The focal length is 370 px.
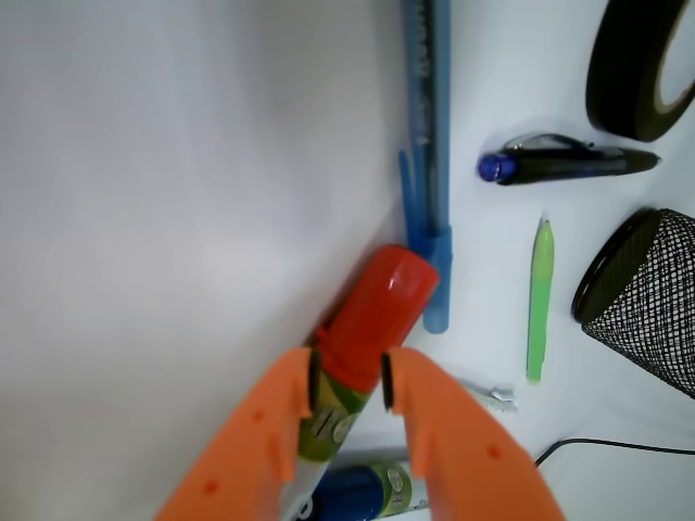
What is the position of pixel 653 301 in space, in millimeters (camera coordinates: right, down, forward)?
(154, 18, 194)

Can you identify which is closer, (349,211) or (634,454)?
(349,211)

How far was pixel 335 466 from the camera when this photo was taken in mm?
144

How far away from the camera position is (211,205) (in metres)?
0.066

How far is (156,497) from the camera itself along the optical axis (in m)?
0.095

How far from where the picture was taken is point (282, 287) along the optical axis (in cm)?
8.4

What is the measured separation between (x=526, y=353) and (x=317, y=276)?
0.553 feet

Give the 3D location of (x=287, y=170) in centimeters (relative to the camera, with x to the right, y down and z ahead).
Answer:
(-1.4, -1.8, 7.0)

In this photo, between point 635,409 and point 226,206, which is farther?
point 635,409

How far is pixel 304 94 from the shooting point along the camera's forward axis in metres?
0.065

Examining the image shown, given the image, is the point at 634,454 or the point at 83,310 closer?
the point at 83,310

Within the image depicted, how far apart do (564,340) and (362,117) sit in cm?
23.1

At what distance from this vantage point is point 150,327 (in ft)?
0.232

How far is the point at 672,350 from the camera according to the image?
0.188 meters

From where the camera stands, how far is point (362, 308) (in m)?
0.088

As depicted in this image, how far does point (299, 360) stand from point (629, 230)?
0.198 metres

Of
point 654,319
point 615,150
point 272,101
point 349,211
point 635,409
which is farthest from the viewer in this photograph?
point 635,409

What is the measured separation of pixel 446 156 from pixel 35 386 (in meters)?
0.092

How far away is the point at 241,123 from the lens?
0.202ft

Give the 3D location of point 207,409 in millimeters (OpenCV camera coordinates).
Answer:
(-37, 35, 90)

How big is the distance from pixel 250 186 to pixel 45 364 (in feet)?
0.153

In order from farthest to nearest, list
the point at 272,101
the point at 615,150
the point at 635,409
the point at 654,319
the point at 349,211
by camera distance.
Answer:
the point at 635,409, the point at 654,319, the point at 615,150, the point at 349,211, the point at 272,101

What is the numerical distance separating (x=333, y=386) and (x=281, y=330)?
19 millimetres
